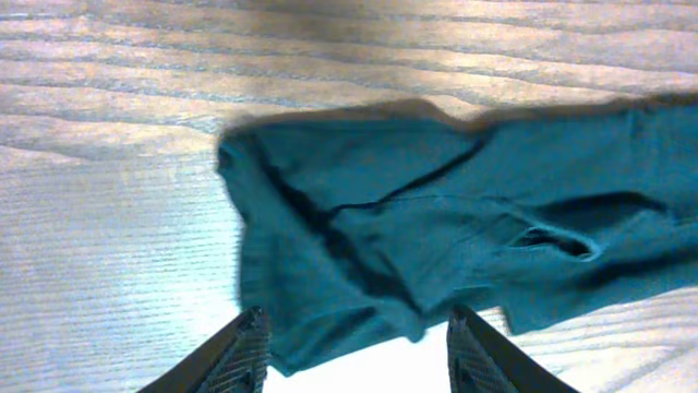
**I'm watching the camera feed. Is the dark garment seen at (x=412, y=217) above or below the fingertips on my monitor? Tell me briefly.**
The dark garment seen at (x=412, y=217) appears above the fingertips in the camera image.

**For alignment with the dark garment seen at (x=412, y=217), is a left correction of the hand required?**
no

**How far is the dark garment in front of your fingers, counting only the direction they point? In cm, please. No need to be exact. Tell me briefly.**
Close to 12 centimeters.

